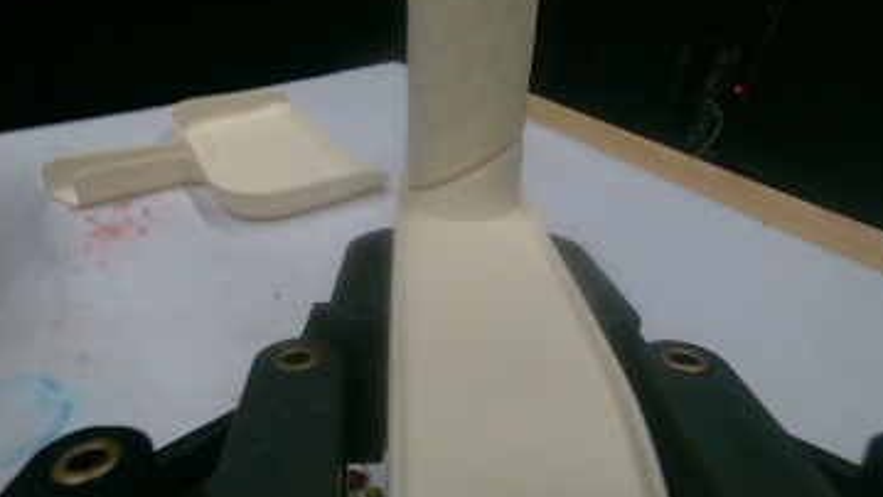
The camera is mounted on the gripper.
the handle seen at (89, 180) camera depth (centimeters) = 31.0
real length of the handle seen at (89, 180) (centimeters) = 8.6
